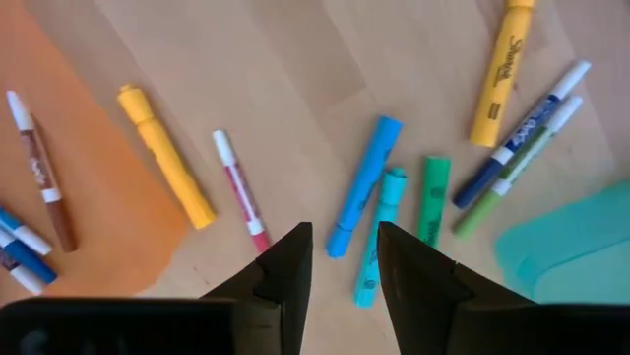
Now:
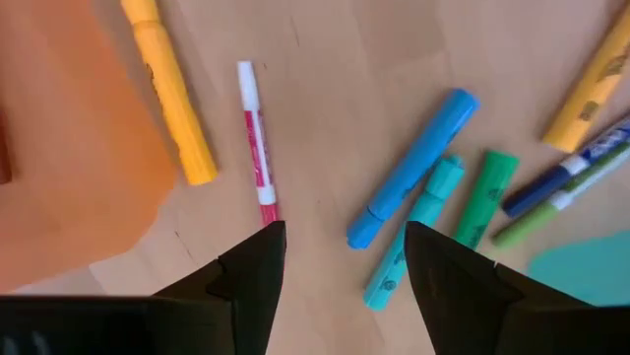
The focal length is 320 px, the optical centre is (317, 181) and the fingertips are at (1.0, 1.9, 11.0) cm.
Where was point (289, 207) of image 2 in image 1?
[275, 233]
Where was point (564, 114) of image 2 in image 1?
[479, 116]
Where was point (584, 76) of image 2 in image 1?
[484, 83]
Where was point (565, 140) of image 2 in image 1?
[485, 137]
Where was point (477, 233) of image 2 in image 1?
[433, 227]
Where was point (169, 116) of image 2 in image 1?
[172, 182]
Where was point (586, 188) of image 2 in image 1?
[519, 173]
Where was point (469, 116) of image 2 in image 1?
[397, 135]
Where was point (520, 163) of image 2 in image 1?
[452, 163]
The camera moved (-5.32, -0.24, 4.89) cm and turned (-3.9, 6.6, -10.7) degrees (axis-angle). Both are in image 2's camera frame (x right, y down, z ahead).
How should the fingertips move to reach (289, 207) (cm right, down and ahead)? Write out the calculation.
Same point in image 1: (275, 233)
Lens distortion: small
With the camera's turn undone = (275, 233) rotated by (3.9, -6.6, 10.7) degrees = (230, 200)
Parallax in x = 230 - 289 = -59 px
Pixels from centre = 230 - 317 = -87 px
Depth = (focal length * move right - pixels from centre * move ahead) / parallax = (320 * (-5.32) - (-87) * 4.89) / (-59) = (-1702.4 - (-425.43)) / (-59) = -1276.97 / (-59) = 21.6 cm
Right of the camera = (x - centre x) * depth / focal length = (289 - 317) * 21.6 / 320 = -1.9 cm
Down from the camera = (y - centre y) * depth / focal length = (207 - 181) * 21.6 / 320 = 1.8 cm
From the fingertips = (right, down, depth) - fingertips = (-1.9, 1.8, 21.6) - (1.0, 1.9, 11.0) = (-2.9, -0.1, 10.6) cm
Would the fingertips close on that exact spot? no
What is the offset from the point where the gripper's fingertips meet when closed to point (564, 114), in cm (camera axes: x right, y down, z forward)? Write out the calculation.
Same point in image 1: (479, 116)
Lens distortion: small
With the camera's turn undone = (479, 116) rotated by (3.9, -6.6, 10.7) degrees = (448, 124)
Parallax in x = 448 - 564 = -116 px
Pixels from centre = 448 - 317 = 131 px
Depth = (focal length * move right - pixels from centre * move ahead) / parallax = (320 * (-5.32) - 131 * 4.89) / (-116) = (-1702.4 - 640.59) / (-116) = -2342.99 / (-116) = 20.2 cm
Right of the camera ~ 15.8 cm
Down from the camera ~ -4.2 cm
From the fingertips = (right, down, depth) - fingertips = (15.8, -4.2, 20.2) - (1.0, 1.9, 11.0) = (14.8, -6.1, 9.2) cm
Would the fingertips close on that exact spot? no
